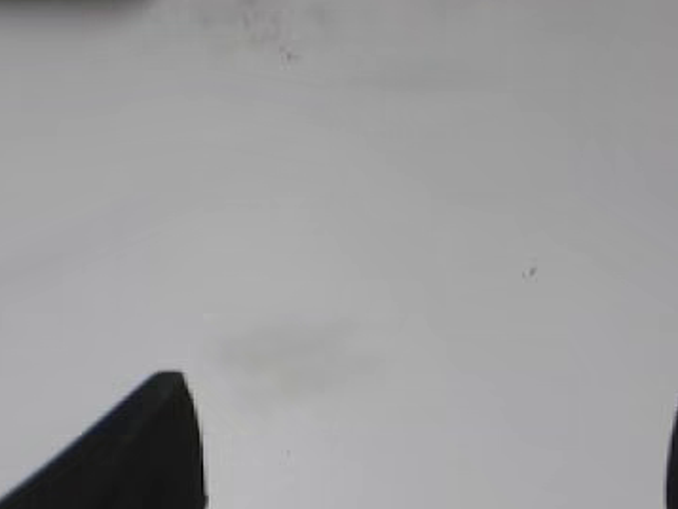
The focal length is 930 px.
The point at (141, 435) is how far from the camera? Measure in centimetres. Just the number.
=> 10.2
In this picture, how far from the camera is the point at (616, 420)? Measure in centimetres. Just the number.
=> 32.9
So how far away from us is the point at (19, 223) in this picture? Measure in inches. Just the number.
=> 15.8
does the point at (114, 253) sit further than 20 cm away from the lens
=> Yes
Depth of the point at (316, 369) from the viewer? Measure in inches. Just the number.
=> 13.9
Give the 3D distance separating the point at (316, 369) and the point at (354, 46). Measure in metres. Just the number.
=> 0.166
